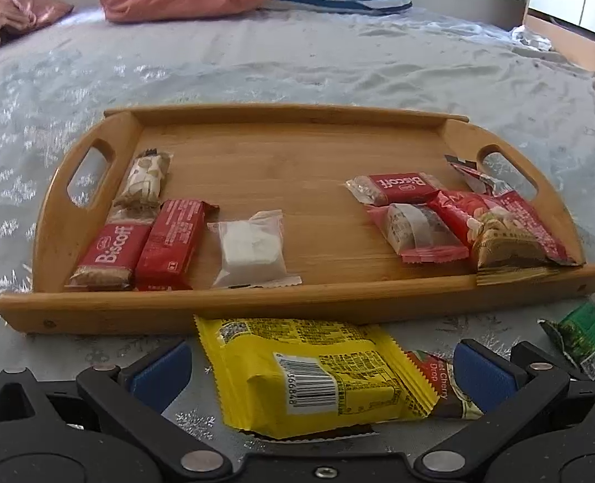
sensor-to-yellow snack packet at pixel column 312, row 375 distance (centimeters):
14.2
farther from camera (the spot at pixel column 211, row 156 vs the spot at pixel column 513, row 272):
spot at pixel column 211, row 156
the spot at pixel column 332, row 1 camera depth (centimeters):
110.2
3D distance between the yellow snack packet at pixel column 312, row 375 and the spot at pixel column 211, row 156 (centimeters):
23.0
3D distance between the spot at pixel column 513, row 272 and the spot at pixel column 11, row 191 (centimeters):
36.2
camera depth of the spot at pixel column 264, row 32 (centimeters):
79.6
